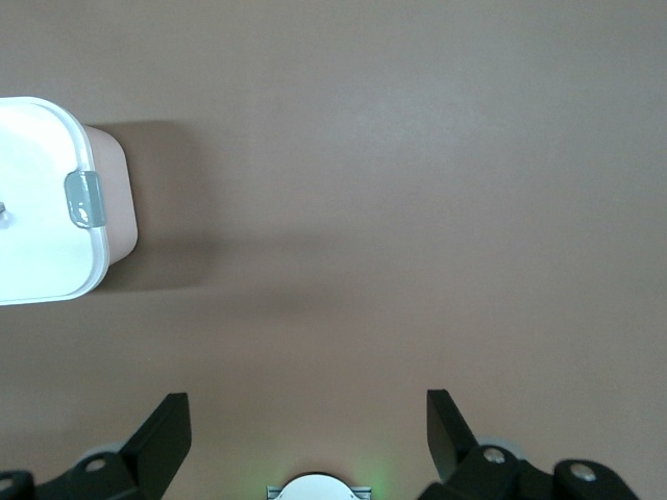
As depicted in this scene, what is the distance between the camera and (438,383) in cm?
66.9

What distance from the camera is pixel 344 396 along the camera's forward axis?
678 millimetres

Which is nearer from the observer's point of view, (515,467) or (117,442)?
(515,467)

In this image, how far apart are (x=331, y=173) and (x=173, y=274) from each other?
0.30 m

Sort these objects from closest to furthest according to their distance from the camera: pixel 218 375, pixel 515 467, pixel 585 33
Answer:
pixel 515 467, pixel 585 33, pixel 218 375

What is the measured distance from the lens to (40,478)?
0.72m

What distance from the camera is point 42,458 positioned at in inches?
28.11

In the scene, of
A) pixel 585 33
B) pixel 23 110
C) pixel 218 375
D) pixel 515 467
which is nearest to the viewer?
pixel 515 467

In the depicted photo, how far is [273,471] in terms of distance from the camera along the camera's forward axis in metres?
0.71

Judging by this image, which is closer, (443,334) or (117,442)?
(443,334)

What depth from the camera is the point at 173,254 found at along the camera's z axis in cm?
63.3

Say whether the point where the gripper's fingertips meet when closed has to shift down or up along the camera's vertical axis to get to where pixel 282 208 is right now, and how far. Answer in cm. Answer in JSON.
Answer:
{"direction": "up", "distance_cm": 12.5}

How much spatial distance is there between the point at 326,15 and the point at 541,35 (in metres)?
0.30

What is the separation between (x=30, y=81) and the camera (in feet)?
1.91

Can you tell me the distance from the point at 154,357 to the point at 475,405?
54.5cm

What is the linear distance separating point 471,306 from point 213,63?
1.755 ft

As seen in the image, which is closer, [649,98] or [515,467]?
[515,467]

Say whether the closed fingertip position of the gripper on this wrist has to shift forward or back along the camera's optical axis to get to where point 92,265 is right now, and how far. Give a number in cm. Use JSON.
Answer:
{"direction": "forward", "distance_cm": 31.9}

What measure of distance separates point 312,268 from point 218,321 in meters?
0.18

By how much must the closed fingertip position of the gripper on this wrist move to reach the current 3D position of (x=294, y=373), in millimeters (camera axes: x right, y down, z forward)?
(-58, 143, 507)

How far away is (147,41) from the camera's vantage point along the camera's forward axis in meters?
0.57

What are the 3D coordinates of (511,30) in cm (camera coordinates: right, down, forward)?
(24.4, -30.8, 55.7)

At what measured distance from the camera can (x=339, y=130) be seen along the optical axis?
59.0 cm

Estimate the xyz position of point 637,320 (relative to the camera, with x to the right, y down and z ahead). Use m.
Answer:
(0.483, 0.110, 0.639)

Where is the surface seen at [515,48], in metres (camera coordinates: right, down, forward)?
(0.252, -0.286, 0.562)

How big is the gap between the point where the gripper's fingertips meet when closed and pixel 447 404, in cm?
5.7

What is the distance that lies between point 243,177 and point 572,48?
50.4cm
